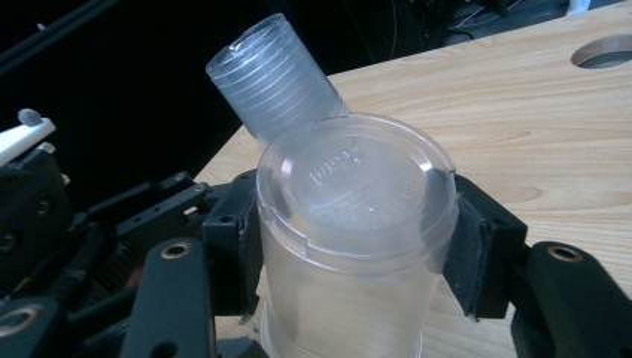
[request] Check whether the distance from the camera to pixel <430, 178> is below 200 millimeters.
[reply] yes
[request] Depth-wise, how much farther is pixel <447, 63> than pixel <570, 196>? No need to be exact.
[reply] around 198 millimeters
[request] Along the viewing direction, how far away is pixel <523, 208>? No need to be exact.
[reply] around 223 millimeters
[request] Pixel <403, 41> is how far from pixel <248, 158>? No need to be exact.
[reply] around 1244 millimeters
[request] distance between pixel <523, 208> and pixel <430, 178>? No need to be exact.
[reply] around 183 millimeters
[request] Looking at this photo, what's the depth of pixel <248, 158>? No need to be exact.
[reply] around 528 millimeters
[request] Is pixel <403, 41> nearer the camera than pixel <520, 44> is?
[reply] no
